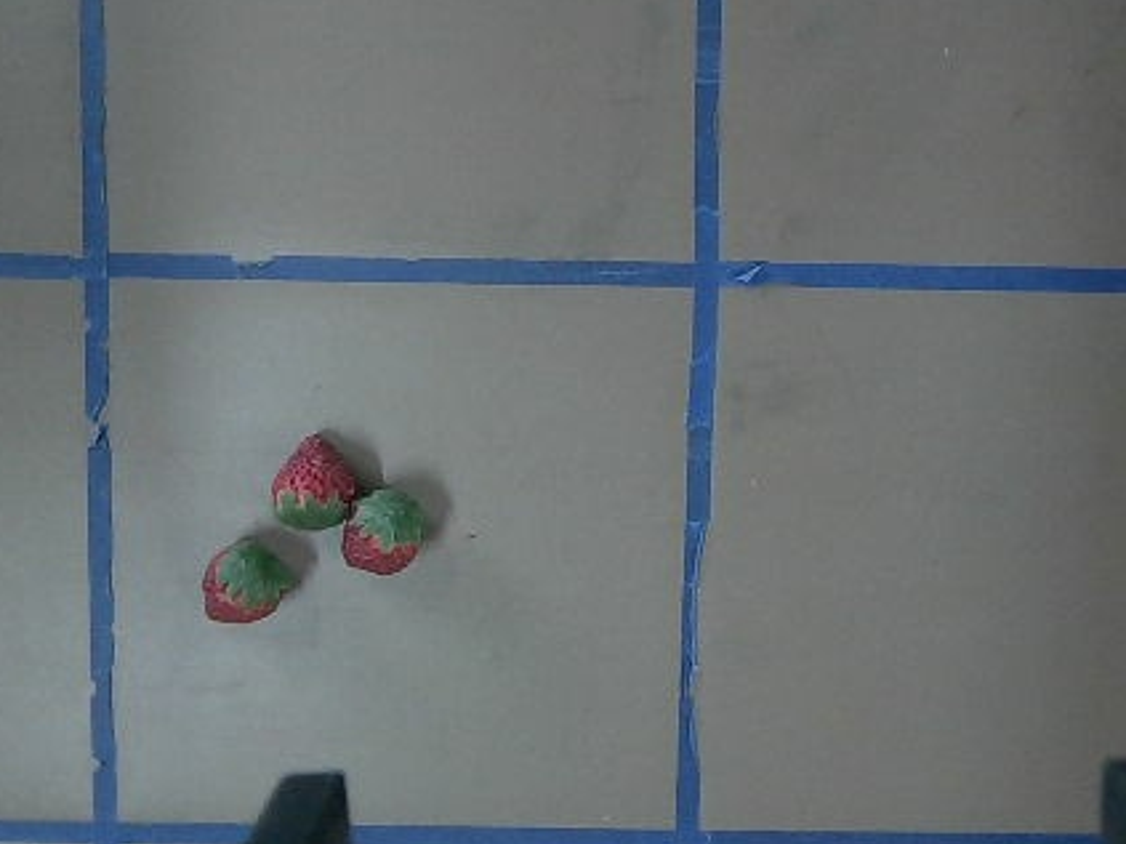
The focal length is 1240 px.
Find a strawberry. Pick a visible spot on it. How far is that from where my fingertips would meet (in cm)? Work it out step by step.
Where the fingertips would meet: pixel (717, 795), depth ~ 16.0 cm
Strawberry: pixel (315, 491), depth ~ 47.4 cm
Ahead = object depth - fingertip depth = 47.4 - 16.0 = 31.4 cm
Right of the fingertips ~ -13.1 cm
Down from the fingertips ~ -0.4 cm
Distance = sqrt(ahead**2 + right**2 + down**2) = sqrt(31.4**2 + (-13.1)**2 + (-0.4)**2) = 34.0 cm
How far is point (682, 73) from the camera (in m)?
0.49
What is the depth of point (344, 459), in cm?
50.2
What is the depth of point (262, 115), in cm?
48.9
